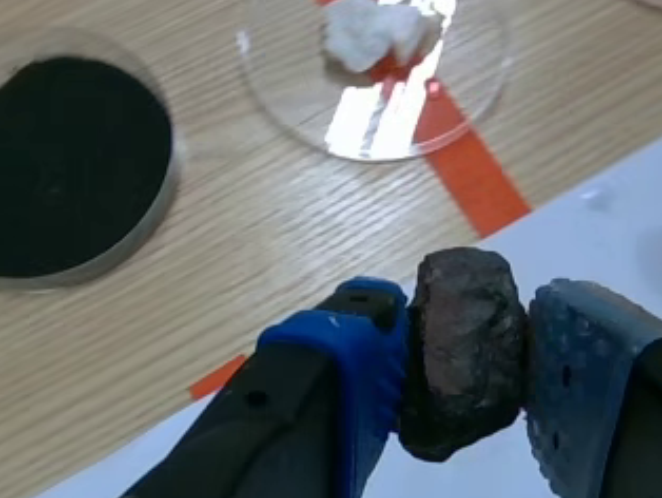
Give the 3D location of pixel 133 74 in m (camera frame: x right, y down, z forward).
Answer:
(-0.065, -0.058, 0.285)

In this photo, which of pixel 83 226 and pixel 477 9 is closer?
pixel 83 226

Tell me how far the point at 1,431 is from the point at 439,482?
0.130 m

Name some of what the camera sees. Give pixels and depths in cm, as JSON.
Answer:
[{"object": "mineral", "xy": [464, 376], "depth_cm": 12.7}]

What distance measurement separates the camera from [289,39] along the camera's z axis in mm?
293

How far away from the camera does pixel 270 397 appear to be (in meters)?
0.102

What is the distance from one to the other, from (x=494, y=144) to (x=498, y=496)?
115 mm

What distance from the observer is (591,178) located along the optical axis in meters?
0.272

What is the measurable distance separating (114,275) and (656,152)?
0.596ft

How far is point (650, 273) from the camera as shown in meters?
0.260

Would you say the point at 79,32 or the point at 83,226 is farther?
the point at 79,32

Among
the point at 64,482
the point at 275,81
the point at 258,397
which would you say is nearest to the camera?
the point at 258,397

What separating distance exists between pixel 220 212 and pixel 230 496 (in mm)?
192

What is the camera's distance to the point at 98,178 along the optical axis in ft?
0.886

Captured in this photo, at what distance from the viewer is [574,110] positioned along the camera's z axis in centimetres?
28.2

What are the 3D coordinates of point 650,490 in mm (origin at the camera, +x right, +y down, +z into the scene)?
(41, 31, 102)

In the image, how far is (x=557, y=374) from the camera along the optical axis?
0.120m

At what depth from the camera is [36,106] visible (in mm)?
282
